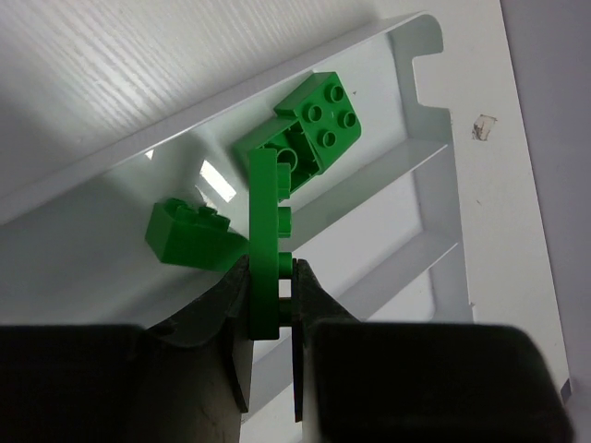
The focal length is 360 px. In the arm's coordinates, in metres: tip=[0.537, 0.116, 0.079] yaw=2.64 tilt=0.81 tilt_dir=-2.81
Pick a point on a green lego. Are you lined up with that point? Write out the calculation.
Green lego: at (271, 265)
Spot straight below the gripper: (245, 246)
Offset right in the image ≈ -0.014 m, after correcting for the viewing angle (in raw pixels, the point is right of the landing spot)
Offset up in the image ≈ 0.012 m, after correcting for the viewing angle (in raw pixels, the point is below the landing spot)
Image right, in the arm's axes = (cos(yaw), sin(yaw)) = (cos(2.64), sin(2.64)) = (-0.877, 0.481)
Image up, in the arm's axes = (-sin(yaw), cos(yaw)) = (-0.481, -0.877)
Move = offset right * image right + offset up * image up = -0.014 * (-0.877, 0.481) + 0.012 * (-0.481, -0.877) = (0.007, -0.017) m
New position = tip + move = (0.537, 0.116) + (0.007, -0.017) = (0.544, 0.099) m
Distance to move = sqrt(0.007^2 + (-0.017)^2) = 0.018 m
Lined up (within 0.02 m)? 0.018 < 0.02, so yes
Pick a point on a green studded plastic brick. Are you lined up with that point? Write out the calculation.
Green studded plastic brick: at (186, 235)
Spot straight below the gripper: (245, 246)
Offset right in the image ≈ -0.026 m
Offset up in the image ≈ 0.011 m
Image right, in the arm's axes = (cos(yaw), sin(yaw)) = (cos(2.64), sin(2.64)) = (-0.877, 0.481)
Image up, in the arm's axes = (-sin(yaw), cos(yaw)) = (-0.481, -0.877)
Move = offset right * image right + offset up * image up = -0.026 * (-0.877, 0.481) + 0.011 * (-0.481, -0.877) = (0.018, -0.022) m
New position = tip + move = (0.537, 0.116) + (0.018, -0.022) = (0.555, 0.094) m
Distance to move = sqrt(0.018^2 + (-0.022)^2) = 0.028 m
Lined up (within 0.02 m)? 0.028 >= 0.02, so no
